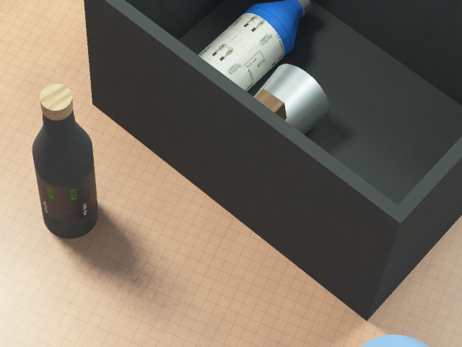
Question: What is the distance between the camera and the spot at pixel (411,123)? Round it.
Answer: Depth: 1.5 m.

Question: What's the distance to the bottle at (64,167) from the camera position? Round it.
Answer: About 1.3 m.

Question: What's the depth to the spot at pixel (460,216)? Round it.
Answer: It's 1.4 m away.

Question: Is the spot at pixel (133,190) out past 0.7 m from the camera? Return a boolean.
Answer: True

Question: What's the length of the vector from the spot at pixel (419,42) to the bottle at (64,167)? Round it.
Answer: I'd say 0.5 m.

